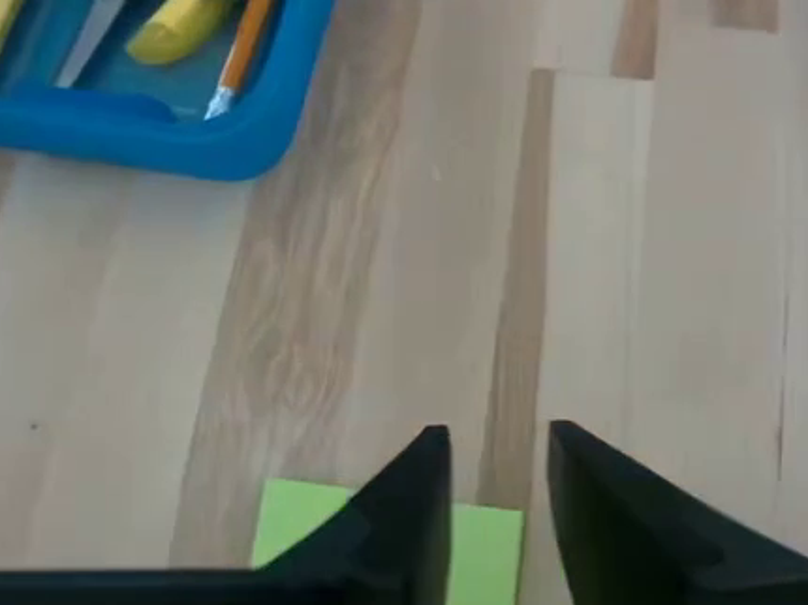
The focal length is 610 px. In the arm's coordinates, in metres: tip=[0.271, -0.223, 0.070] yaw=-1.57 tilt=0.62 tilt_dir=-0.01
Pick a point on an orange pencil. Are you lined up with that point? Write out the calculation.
Orange pencil: pixel (237, 59)
Going straight down, the gripper lands at: (475, 476)
Error right in the image: about -0.081 m
Error up in the image: about 0.141 m
Image right, in the arm's axes = (cos(yaw), sin(yaw)) = (cos(-1.57), sin(-1.57)) = (0.001, -1.000)
Image up, in the arm's axes = (-sin(yaw), cos(yaw)) = (1.000, 0.001)
Move = error right * image right + error up * image up = -0.081 * (0.001, -1.000) + 0.141 * (1.000, 0.001) = (0.141, 0.081) m
Target = tip + move = (0.271, -0.223) + (0.141, 0.081) = (0.412, -0.142) m
Length of the move = sqrt(0.141^2 + 0.081^2) = 0.163 m
Lined up (within 0.02 m)? 0.163 >= 0.02, so no
